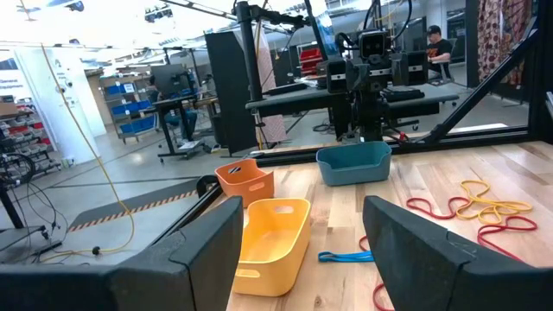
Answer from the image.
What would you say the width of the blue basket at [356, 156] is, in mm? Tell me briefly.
Somewhere near 140 mm.
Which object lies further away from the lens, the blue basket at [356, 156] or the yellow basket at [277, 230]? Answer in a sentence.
The blue basket is the more distant one.
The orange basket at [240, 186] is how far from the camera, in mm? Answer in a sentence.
It's about 553 mm away.
